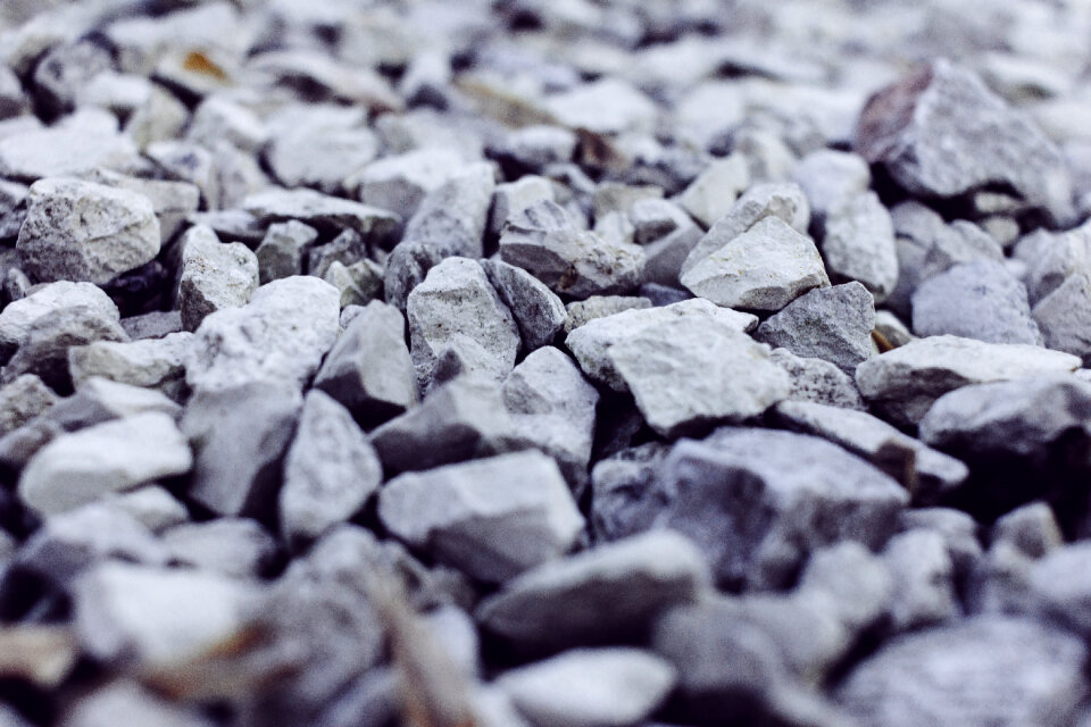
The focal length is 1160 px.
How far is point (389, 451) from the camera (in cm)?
21.8
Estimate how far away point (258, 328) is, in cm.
23.9
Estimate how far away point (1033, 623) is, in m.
0.188
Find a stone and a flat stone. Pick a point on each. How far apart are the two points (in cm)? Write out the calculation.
Stone: pixel (780, 493), depth ≈ 19.7 cm
Flat stone: pixel (593, 593), depth ≈ 18.1 cm
Difference in the image plane ≈ 3.5 cm
Depth difference = 19.7 − 18.1 = 1.6 cm
Total distance = √(difference in the image plane² + depth difference²) = √(3.5² + 1.6²) = 3.8 cm
